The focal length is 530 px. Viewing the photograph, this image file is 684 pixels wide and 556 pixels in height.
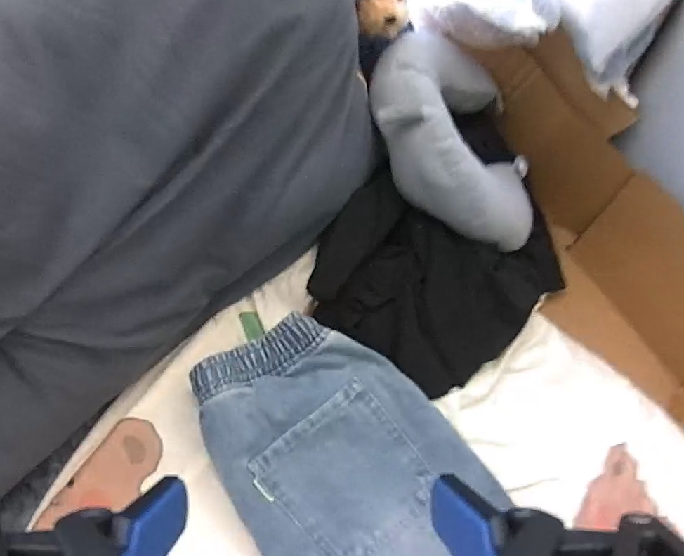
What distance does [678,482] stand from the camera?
603 millimetres

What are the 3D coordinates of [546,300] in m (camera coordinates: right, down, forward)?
(0.313, 0.027, 0.749)

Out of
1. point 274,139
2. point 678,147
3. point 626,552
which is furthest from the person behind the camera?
point 678,147

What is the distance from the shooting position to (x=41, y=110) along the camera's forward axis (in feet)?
1.031

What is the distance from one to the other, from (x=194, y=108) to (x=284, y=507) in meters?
0.382

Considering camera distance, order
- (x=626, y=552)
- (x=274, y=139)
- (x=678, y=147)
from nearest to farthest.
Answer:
(x=626, y=552) < (x=274, y=139) < (x=678, y=147)

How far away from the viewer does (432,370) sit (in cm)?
58.1

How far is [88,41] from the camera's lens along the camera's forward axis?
318 mm

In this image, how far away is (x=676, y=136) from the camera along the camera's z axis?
0.578 metres

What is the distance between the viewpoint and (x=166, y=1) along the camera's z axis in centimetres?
33.7

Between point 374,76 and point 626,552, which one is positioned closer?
point 626,552

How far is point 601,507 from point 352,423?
362 millimetres

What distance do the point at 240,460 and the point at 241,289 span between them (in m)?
0.201

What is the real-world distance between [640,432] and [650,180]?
0.354m

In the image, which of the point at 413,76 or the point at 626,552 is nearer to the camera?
the point at 626,552

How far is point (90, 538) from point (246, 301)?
0.541 meters

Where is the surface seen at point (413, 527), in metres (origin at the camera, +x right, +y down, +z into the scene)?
(0.080, 0.262, 0.502)

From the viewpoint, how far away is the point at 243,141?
0.453 metres

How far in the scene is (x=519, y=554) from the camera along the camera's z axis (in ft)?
0.254

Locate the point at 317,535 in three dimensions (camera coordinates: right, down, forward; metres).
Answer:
(-0.023, 0.258, 0.476)

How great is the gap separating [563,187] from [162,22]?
61.4cm

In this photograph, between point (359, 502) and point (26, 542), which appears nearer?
point (26, 542)

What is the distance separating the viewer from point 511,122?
722 mm
